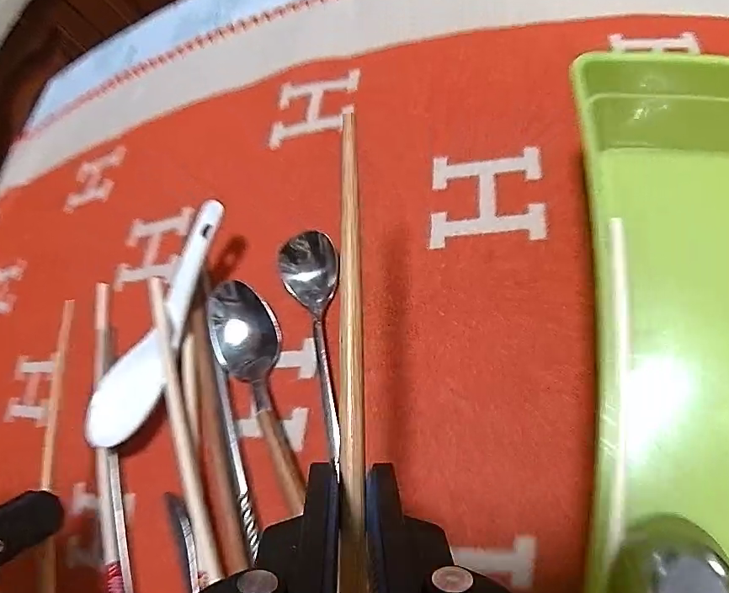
How far from the camera would you say pixel (58, 46) is?
A: 24 inches B: 14 inches
A
Depth of pixel (158, 126) from the viewer?
A: 12 inches B: 26 inches C: 56 inches
A
Depth of pixel (271, 266) from the viewer?
A: 15 inches B: 9 inches
B
Pixel (643, 331) — depth?
A: 22 inches B: 6 inches C: 11 inches
B
Looking at this photo, what's the depth of pixel (634, 66)?
A: 6 inches B: 10 inches
A
Find the depth of pixel (548, 338).
A: 4 inches B: 10 inches C: 7 inches
C
Using depth, how far is pixel (548, 338) from pixel (158, 126)?
A: 16 inches B: 11 inches
B
